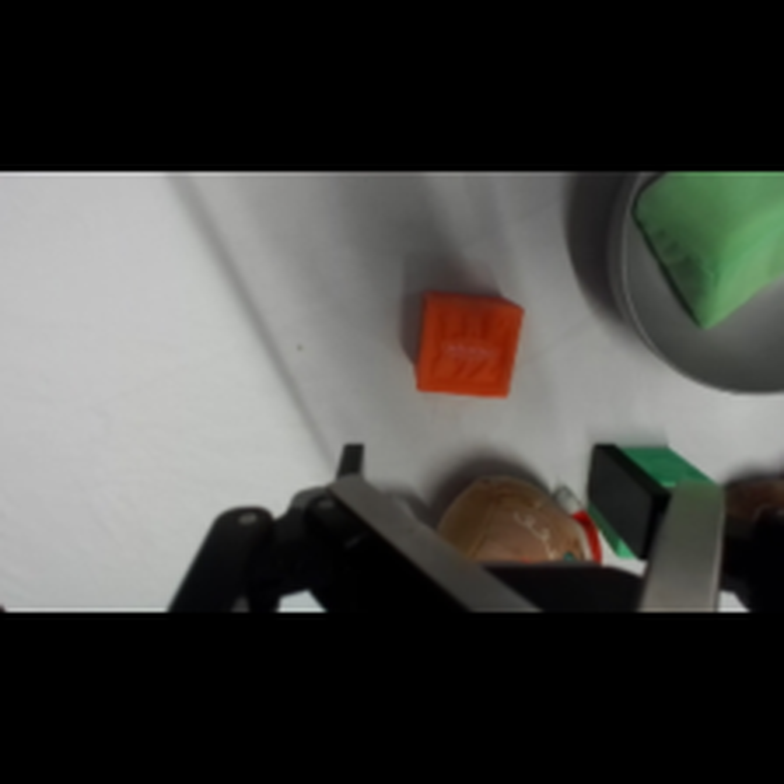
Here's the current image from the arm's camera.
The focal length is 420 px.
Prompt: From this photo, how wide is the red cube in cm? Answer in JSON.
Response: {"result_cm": 5.8}

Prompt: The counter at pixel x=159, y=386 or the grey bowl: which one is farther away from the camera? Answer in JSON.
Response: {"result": "counter"}

